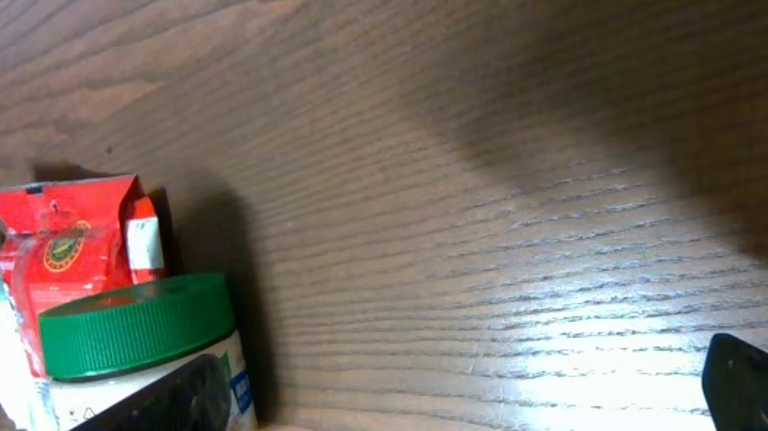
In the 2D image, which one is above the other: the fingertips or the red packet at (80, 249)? In the 2D image, the red packet at (80, 249) is above the fingertips.
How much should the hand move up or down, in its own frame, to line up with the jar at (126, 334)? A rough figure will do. The gripper should go 4 cm down.
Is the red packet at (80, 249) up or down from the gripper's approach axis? The gripper should go down.
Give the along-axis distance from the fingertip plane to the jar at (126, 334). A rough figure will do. Close to 6 cm.
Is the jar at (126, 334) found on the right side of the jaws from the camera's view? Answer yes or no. No
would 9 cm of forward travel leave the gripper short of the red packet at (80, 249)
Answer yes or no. Yes
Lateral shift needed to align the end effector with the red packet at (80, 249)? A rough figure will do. 18 cm to the left.
